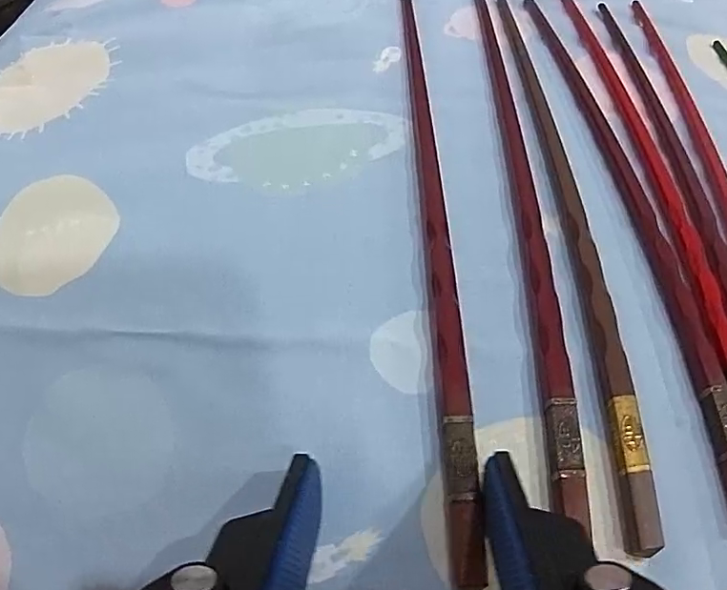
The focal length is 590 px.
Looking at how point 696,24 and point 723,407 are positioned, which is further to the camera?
point 696,24

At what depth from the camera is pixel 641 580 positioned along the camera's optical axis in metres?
0.071

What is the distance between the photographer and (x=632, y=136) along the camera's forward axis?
192 mm

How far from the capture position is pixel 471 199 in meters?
0.174

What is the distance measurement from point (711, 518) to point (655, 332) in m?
0.054

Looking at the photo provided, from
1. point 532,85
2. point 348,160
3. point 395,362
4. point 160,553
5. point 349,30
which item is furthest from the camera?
point 349,30

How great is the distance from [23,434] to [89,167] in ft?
0.313

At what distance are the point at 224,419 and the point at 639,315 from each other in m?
0.114

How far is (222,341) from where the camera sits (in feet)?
0.482

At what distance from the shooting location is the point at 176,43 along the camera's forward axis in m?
0.224

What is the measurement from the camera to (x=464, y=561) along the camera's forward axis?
11.6 centimetres

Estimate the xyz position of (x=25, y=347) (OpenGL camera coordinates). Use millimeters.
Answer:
(-95, -14, -145)

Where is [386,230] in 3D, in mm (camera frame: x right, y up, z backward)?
(7, 19, -168)

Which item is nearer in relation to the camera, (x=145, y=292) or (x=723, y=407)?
(x=723, y=407)

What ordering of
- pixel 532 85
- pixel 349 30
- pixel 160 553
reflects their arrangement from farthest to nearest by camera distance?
pixel 349 30 → pixel 532 85 → pixel 160 553

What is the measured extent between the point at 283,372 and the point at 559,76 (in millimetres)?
160

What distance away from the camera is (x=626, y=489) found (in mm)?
122

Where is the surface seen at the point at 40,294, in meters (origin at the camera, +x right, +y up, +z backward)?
(-0.095, 0.001, -0.155)

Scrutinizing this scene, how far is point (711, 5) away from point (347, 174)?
0.261m

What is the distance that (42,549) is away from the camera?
115 mm

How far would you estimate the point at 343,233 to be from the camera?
167mm

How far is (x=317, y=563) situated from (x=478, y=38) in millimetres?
207
